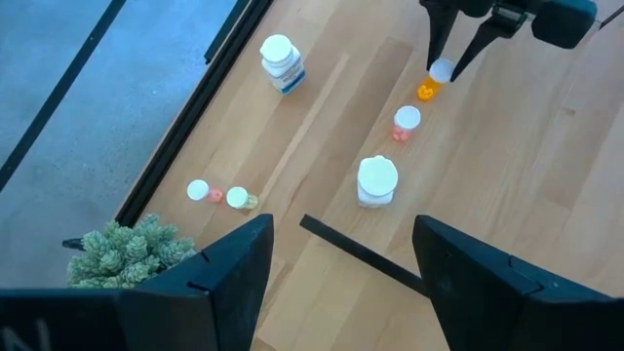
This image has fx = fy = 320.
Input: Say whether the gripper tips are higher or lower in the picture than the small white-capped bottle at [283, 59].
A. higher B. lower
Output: B.
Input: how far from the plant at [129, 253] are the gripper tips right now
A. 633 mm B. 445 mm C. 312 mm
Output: C.
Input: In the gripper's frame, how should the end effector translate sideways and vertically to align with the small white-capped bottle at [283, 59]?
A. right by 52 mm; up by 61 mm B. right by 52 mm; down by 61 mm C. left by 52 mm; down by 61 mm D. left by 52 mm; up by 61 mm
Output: D.
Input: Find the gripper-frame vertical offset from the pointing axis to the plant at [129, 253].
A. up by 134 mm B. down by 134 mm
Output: B.
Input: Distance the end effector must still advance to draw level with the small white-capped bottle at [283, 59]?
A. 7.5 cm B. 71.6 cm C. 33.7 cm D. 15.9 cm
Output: C.
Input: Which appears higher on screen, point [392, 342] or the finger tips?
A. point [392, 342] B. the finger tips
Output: B.
